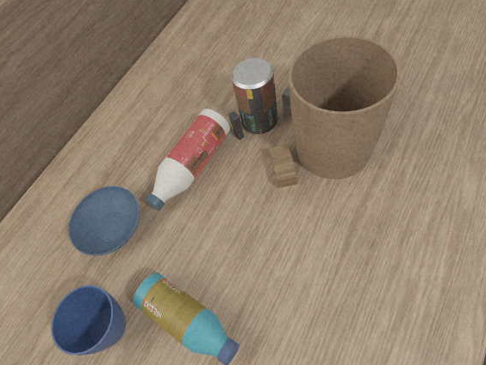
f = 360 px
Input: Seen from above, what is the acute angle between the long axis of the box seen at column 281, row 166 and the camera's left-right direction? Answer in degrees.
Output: About 81 deg.
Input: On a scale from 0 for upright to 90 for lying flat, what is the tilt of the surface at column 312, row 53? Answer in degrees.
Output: About 1 deg.
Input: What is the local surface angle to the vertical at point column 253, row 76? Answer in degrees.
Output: About 90 deg.
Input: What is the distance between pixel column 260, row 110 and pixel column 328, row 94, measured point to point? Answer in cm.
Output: About 11 cm.
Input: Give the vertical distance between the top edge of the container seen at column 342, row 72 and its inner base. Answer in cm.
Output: About 17 cm.
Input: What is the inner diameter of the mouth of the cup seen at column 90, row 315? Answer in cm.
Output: About 8 cm.
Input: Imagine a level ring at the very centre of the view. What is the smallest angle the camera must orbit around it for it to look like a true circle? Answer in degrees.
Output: About 31 deg.
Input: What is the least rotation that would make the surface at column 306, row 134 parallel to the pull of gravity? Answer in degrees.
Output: About 2 deg.
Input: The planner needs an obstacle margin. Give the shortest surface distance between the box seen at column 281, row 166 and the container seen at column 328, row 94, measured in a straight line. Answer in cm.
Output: About 1 cm.
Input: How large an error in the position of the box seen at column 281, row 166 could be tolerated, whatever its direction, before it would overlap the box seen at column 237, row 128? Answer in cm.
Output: About 6 cm.
